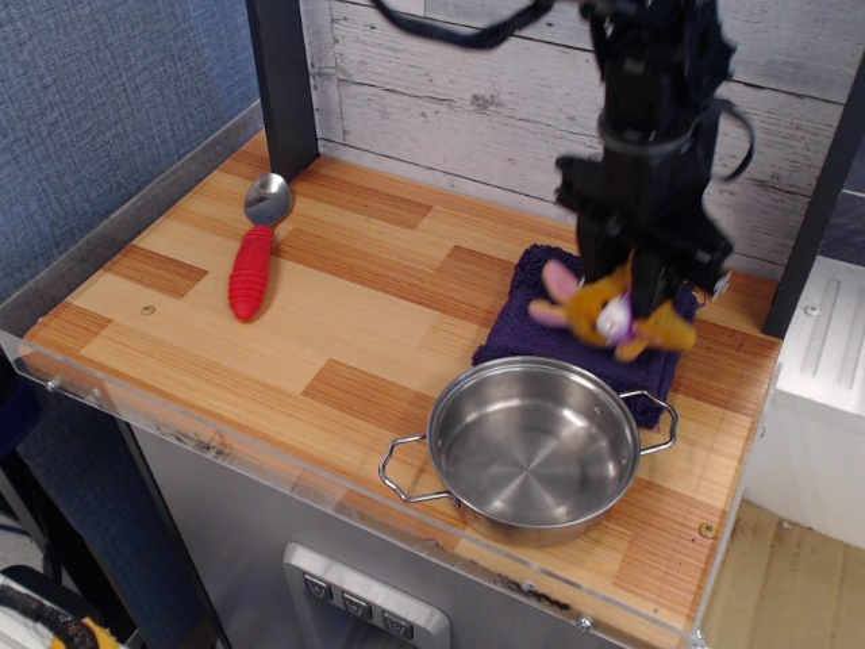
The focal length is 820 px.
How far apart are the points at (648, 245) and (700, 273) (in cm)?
3.0
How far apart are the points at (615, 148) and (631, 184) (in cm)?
2.6
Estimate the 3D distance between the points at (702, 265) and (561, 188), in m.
0.087
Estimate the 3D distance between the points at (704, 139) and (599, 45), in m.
0.071
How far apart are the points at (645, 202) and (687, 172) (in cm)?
2.6
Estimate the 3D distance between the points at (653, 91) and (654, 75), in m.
0.007
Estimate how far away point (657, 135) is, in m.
0.343
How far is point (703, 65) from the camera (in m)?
0.323
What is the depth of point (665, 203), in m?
0.379
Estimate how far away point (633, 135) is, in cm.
35.1
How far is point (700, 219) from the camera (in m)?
0.376
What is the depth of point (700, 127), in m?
0.362
